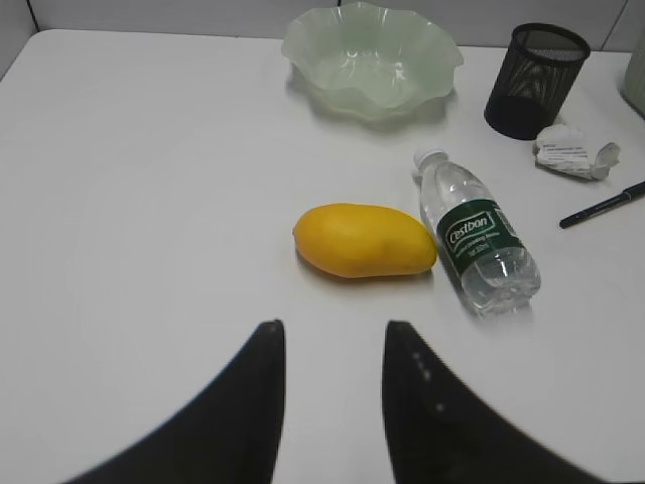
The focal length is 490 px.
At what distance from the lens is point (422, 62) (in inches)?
24.65

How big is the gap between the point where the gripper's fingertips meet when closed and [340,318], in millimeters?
286

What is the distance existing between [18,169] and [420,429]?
51.6 centimetres

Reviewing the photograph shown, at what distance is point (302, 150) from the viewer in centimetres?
53.6

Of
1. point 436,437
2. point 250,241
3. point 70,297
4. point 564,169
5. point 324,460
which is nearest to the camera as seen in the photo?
point 436,437

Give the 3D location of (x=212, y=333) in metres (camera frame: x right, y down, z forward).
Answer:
(-0.086, 0.084, 0.385)

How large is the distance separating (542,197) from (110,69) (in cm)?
52.0

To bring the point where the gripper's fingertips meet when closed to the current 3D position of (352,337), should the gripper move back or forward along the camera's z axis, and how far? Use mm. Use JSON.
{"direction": "forward", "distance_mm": 272}

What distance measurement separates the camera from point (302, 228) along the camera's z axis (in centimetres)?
41.5

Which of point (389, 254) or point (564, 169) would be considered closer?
point (389, 254)

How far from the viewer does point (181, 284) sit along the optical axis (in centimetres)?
41.2

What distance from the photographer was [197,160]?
0.512 m

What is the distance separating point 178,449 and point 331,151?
0.483m

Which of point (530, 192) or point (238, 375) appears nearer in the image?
point (238, 375)

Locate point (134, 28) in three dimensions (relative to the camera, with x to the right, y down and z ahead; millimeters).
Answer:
(-249, -261, 663)

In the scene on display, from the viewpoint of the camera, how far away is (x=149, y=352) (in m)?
0.372

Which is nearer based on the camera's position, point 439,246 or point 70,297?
point 70,297

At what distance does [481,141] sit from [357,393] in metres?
0.339

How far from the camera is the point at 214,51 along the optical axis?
651mm

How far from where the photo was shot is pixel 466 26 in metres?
0.694

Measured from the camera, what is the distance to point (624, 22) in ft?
2.303

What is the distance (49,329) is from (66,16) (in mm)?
457

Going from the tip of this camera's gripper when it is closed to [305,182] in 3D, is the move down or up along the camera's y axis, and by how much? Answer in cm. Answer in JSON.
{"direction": "up", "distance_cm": 7.6}

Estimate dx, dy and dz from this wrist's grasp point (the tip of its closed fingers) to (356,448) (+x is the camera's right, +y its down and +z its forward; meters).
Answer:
(0.020, 0.119, 0.217)

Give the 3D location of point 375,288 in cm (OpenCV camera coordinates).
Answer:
(4.5, 5.4, 42.5)

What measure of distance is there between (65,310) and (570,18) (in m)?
0.717

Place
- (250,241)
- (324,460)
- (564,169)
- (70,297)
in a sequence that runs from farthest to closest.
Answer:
(564,169) → (250,241) → (70,297) → (324,460)
